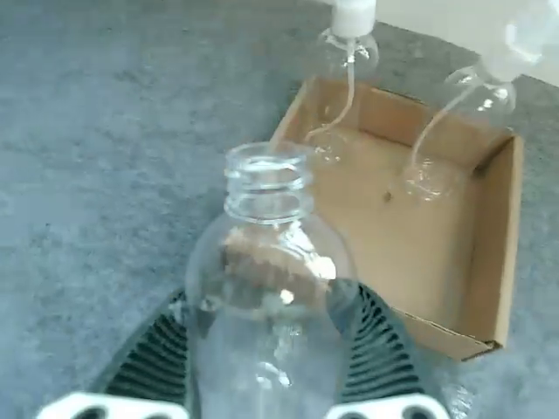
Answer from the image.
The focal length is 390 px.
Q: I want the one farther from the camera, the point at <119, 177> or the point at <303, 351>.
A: The point at <119, 177> is further away.
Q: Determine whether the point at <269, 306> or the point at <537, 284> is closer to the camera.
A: That would be the point at <269, 306>.
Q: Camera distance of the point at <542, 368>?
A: About 22.6 cm.
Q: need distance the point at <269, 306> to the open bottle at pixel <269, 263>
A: Straight line: 1.0 cm.
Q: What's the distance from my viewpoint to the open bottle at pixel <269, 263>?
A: Close to 8.7 cm.
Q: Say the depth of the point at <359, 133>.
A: 31.5 cm, roughly.
